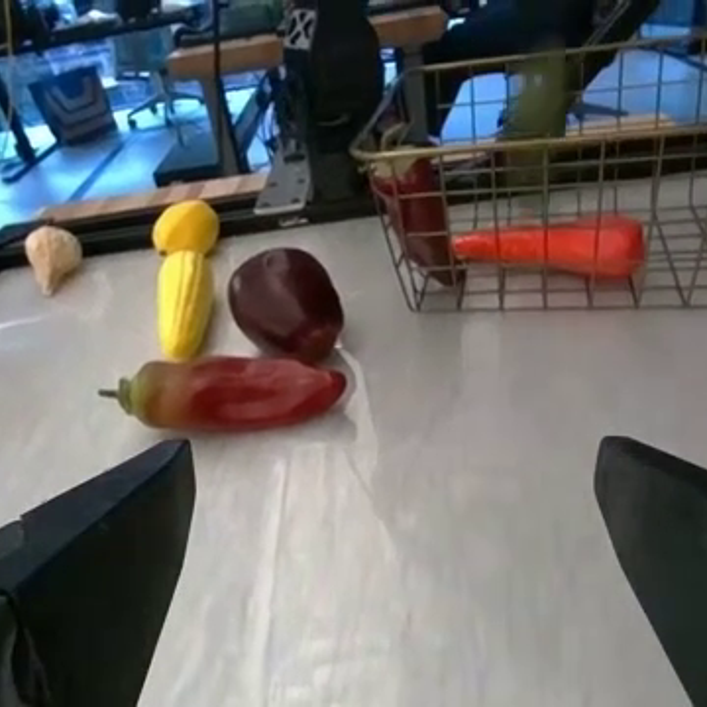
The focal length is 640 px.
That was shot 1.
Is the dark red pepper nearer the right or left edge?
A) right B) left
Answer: B
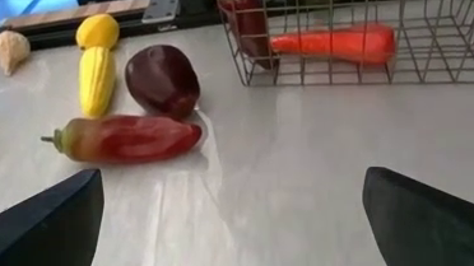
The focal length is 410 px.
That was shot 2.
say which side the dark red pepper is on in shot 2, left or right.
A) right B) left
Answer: B
